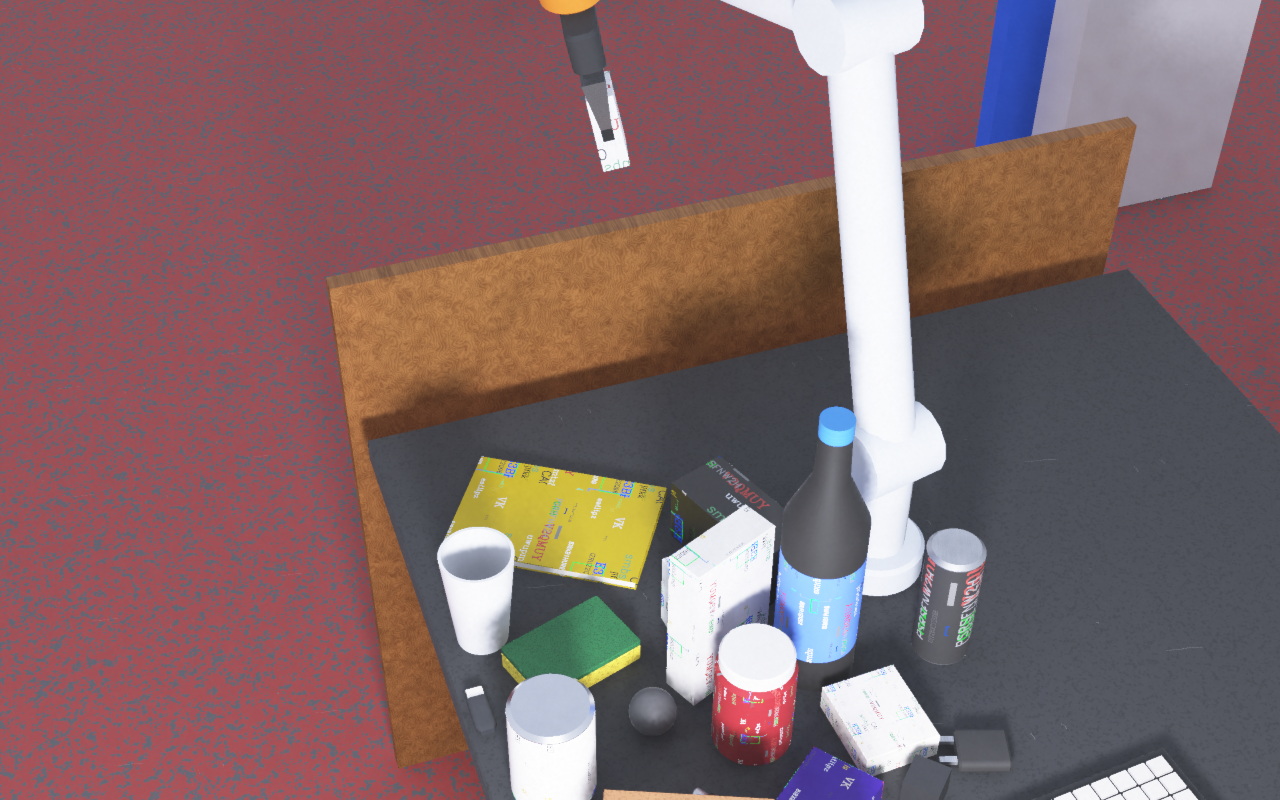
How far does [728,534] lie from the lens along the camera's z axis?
149.9 cm

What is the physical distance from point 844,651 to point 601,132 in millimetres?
609

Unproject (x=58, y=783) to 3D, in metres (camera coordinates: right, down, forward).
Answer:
(-0.762, 0.503, 2.277)

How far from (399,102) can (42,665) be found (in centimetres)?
151.4

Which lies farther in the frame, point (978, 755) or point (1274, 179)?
point (1274, 179)

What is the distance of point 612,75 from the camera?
361.3 centimetres

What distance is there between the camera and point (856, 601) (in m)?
1.527

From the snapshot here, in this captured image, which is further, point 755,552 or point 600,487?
point 600,487

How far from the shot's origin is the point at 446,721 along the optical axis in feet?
7.441

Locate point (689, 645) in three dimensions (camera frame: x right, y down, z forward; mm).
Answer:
(43, 216, 1526)

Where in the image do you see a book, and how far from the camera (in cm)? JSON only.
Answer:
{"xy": [564, 519], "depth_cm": 173.5}

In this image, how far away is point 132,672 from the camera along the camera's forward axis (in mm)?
2417

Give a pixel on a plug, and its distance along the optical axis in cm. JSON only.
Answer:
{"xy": [978, 750], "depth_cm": 152.1}

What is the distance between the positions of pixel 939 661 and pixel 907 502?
15.0cm

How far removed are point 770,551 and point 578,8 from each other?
0.588 m

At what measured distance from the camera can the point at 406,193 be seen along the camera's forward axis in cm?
328.9

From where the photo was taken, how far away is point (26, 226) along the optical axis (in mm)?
3204

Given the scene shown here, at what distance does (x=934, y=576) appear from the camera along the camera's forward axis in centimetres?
153.9

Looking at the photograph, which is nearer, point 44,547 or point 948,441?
point 948,441
